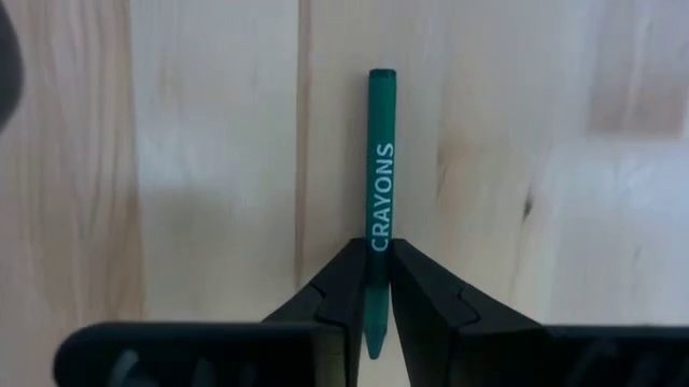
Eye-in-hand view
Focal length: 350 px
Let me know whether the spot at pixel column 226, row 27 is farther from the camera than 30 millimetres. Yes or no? Yes.
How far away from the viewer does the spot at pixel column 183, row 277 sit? 83 millimetres.
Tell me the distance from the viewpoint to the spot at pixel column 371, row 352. 95 millimetres.
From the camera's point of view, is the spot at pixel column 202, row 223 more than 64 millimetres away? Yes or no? Yes.
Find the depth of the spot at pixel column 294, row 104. 78 millimetres.
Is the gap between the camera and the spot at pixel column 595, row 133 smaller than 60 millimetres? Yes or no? No.
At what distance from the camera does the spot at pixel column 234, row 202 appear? 80 millimetres.
